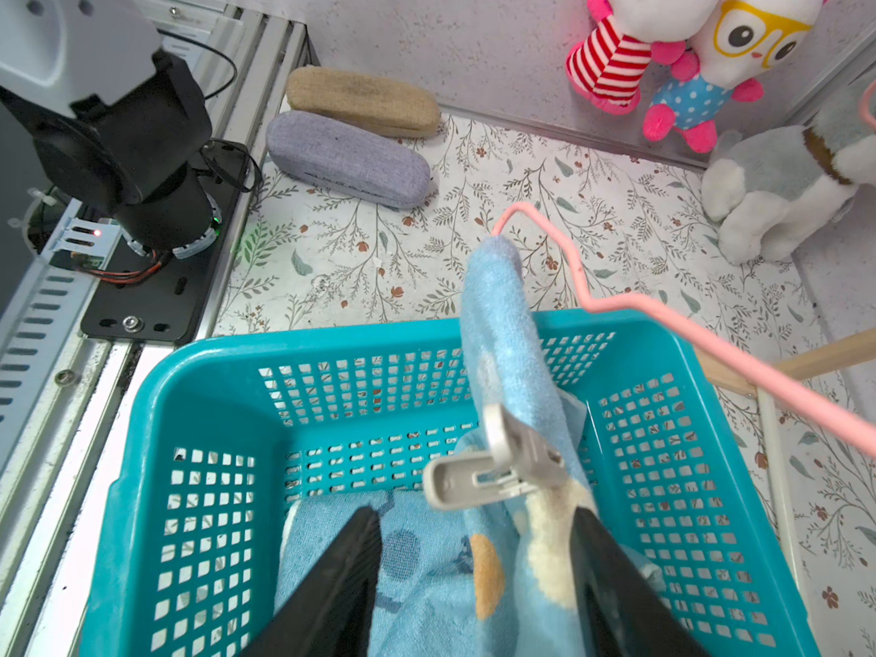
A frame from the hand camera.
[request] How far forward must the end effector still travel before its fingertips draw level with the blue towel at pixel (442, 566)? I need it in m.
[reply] Approx. 0.08 m
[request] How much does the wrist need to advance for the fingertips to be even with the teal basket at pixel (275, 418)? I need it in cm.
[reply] Approx. 14 cm
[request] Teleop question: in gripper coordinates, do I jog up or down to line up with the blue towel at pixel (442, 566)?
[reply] Down
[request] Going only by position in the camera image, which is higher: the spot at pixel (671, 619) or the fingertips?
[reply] The fingertips
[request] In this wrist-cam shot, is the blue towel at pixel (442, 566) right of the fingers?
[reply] No
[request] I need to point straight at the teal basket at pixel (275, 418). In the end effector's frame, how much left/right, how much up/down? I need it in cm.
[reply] Left 14 cm and down 9 cm
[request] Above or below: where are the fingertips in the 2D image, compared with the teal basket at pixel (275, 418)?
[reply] Below
